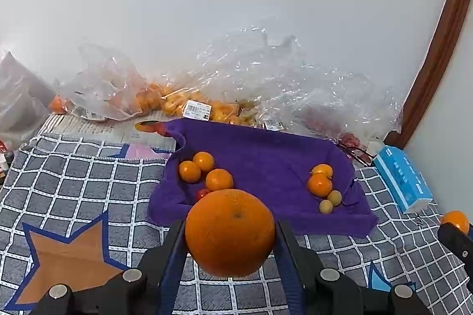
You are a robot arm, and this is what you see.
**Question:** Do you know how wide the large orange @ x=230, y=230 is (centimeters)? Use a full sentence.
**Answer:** The large orange @ x=230, y=230 has a width of 3.9 cm.

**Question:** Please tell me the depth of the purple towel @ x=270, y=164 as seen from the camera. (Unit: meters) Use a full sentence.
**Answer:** The purple towel @ x=270, y=164 lies at roughly 0.473 m from the camera.

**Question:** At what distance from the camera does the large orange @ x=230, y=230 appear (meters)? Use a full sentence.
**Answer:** The large orange @ x=230, y=230 is at a depth of 0.102 m.

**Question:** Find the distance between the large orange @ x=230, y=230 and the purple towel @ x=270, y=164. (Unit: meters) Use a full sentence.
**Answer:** The actual distance between the large orange @ x=230, y=230 and the purple towel @ x=270, y=164 is close to 0.379 m.

